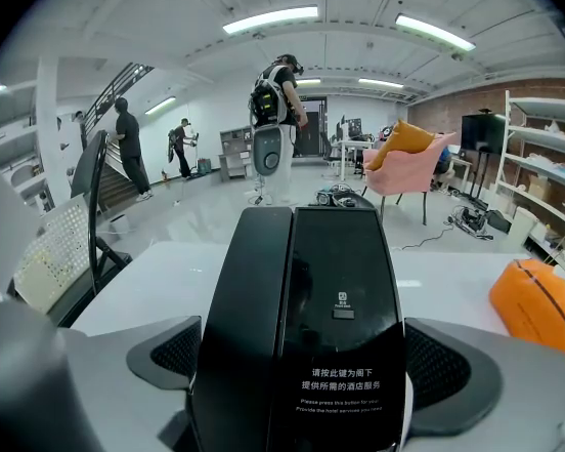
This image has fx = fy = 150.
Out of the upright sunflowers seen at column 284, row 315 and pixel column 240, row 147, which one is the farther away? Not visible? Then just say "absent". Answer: absent
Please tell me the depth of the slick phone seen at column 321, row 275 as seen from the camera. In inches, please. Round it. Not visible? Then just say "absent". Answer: 4 inches
